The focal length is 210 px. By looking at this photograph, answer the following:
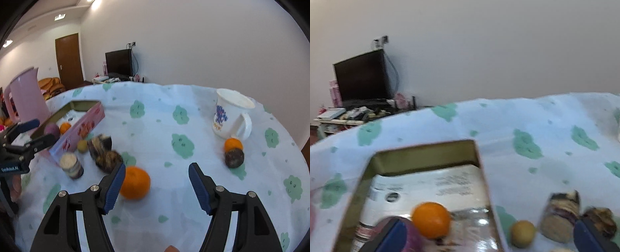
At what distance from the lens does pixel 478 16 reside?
4.098ft

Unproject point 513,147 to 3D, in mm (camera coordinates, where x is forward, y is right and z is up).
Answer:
(326, 79, -34)

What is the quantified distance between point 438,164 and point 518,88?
3.809 ft

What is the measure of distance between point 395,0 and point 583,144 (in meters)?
1.76

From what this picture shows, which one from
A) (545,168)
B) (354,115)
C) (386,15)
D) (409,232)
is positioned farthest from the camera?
(354,115)

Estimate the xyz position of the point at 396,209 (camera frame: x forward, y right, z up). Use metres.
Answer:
(0.222, -0.086, -0.098)

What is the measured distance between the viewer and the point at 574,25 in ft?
3.38

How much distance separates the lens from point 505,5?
115.2 cm

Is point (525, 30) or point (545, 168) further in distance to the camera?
point (525, 30)

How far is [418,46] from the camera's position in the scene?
4.915 feet

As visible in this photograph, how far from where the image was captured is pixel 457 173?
0.906ft

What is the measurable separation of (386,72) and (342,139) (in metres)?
1.45

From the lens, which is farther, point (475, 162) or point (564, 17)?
point (564, 17)

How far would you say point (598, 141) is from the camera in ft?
1.09

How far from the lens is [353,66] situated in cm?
165.1

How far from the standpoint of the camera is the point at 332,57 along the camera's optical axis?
1.95m

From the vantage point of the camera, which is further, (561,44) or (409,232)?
(561,44)

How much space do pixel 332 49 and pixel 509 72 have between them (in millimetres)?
2039

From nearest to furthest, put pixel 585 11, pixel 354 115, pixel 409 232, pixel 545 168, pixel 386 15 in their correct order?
pixel 409 232 → pixel 545 168 → pixel 585 11 → pixel 386 15 → pixel 354 115

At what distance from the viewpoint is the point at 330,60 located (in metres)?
1.99

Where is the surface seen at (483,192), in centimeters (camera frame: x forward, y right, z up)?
(24.0, 2.2, -8.1)

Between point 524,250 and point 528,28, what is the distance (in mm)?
1297

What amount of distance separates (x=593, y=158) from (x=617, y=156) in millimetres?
55
